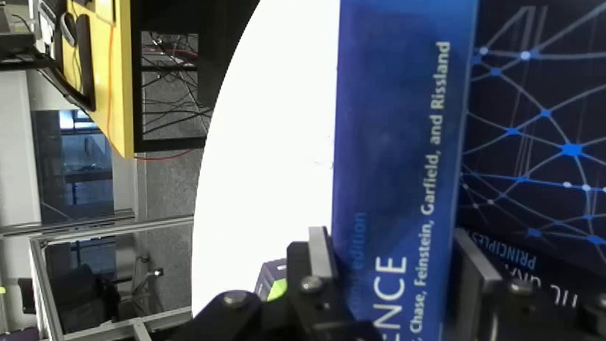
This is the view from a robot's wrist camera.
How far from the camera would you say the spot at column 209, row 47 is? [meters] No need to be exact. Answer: Approximately 1.48 m.
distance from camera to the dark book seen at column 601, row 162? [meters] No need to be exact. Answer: Approximately 0.22 m.
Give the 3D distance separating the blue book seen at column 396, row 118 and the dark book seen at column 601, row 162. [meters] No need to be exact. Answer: Approximately 0.13 m.
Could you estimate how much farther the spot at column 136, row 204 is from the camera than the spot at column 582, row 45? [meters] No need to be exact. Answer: Approximately 3.79 m.
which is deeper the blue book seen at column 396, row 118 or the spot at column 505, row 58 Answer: The spot at column 505, row 58.
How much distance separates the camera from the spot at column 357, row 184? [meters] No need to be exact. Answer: Approximately 0.14 m.
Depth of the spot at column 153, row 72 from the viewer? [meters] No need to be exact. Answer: Approximately 2.34 m.
